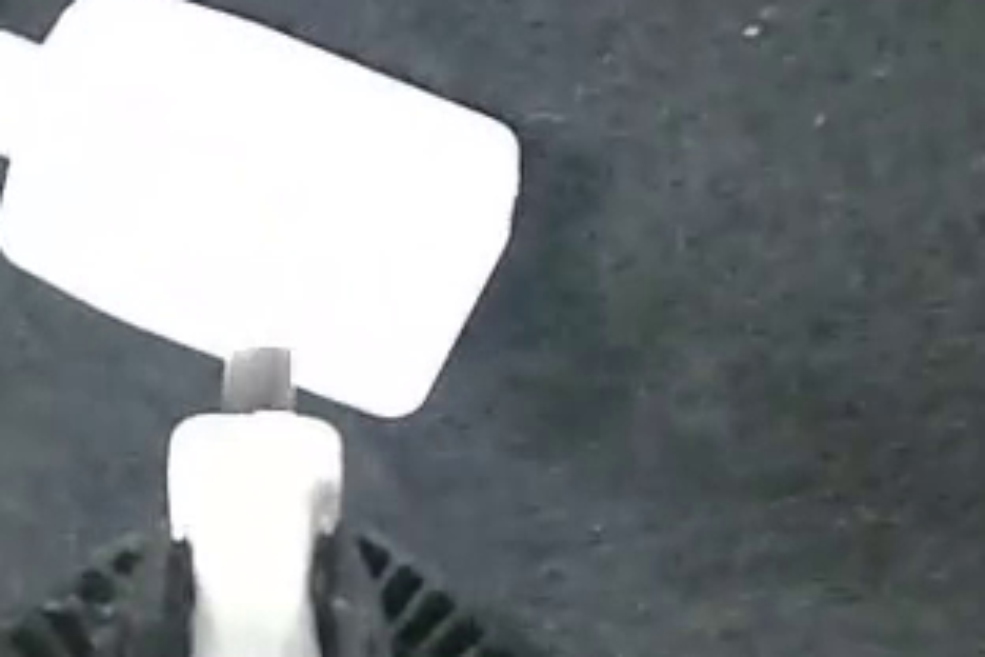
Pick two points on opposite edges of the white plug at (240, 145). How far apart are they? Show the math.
Real size ≈ 3.5 cm
Edges: (164, 337), (285, 35)
Apparent size = √((285 - 164)² + (337 - 35)²) = 325 px
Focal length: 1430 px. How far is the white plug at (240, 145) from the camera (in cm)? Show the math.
Distance = focal length · real size / apparent size = 1430 · 3.5 / 325 = 15.4 cm
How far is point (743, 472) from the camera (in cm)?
17.4
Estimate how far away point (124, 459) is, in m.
0.190
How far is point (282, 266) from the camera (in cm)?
14.7
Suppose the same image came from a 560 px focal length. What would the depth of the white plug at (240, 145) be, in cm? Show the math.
Distance = focal length · real size / apparent size = 560 · 3.5 / 325 = 6.0 cm
